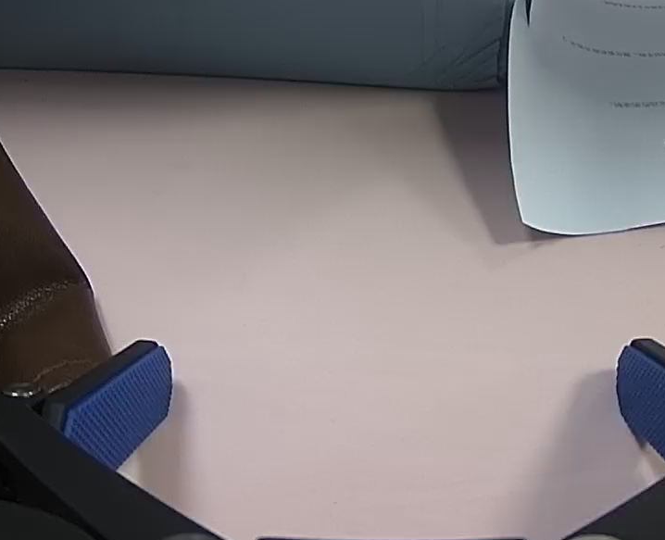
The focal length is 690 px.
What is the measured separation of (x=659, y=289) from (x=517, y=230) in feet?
0.144

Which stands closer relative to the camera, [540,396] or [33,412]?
[33,412]

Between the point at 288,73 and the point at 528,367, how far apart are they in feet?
0.496

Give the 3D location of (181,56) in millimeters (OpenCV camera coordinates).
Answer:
(-61, -83, 261)

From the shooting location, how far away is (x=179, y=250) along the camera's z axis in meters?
0.196

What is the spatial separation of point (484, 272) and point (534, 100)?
0.073 m

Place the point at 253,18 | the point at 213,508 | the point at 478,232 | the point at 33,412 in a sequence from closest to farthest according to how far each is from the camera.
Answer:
the point at 33,412 → the point at 213,508 → the point at 478,232 → the point at 253,18

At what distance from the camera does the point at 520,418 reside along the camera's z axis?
0.148 m

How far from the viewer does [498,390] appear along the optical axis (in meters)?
0.154

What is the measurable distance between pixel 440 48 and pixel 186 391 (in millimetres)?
146

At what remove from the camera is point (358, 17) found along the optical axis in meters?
0.230

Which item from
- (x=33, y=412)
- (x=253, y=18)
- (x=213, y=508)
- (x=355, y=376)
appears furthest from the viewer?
(x=253, y=18)

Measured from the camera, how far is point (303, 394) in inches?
6.24

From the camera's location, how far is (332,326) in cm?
17.2

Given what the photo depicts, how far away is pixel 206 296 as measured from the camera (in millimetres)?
183

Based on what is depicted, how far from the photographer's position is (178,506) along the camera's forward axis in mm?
140

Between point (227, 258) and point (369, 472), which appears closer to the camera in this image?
point (369, 472)

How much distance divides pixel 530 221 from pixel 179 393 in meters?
0.103

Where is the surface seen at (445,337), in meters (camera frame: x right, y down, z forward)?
(0.027, 0.017, 0.167)

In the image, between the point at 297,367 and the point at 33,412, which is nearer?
the point at 33,412

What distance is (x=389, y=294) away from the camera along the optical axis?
0.584 ft

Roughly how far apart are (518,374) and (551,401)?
11 mm

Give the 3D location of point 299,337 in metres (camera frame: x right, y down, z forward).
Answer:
(-0.008, 0.017, 0.171)
